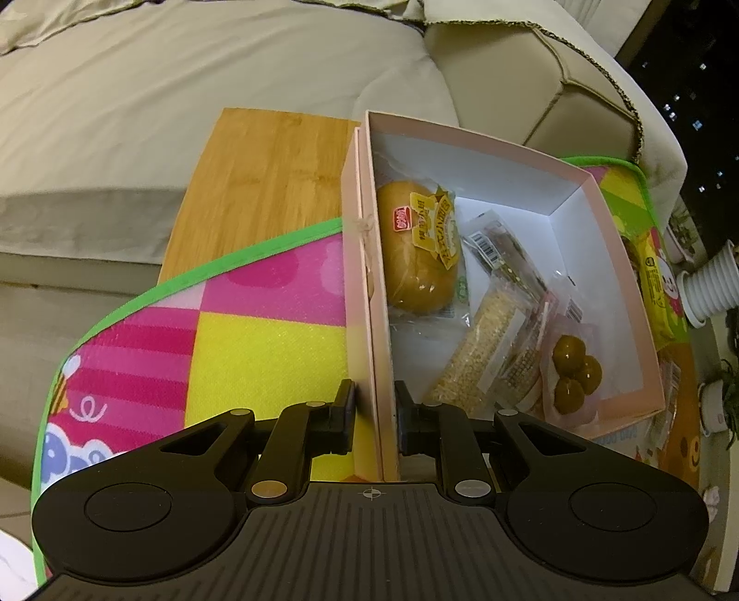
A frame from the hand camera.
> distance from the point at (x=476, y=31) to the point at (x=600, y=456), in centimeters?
55 cm
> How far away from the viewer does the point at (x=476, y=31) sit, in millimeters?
364 mm
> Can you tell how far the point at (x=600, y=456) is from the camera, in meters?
0.07 m
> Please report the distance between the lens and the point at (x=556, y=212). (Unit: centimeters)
24 cm
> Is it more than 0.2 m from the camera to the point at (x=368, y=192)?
nope
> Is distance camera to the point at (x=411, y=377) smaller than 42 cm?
yep
